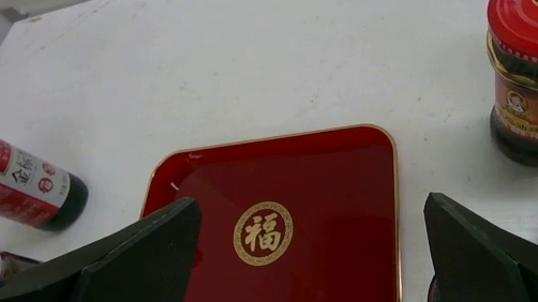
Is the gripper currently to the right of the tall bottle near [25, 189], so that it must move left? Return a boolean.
true

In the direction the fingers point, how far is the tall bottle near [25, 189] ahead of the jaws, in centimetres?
Looking down the gripper's axis, the fingertips are behind the tall bottle near [25, 189] by 14.7 cm.

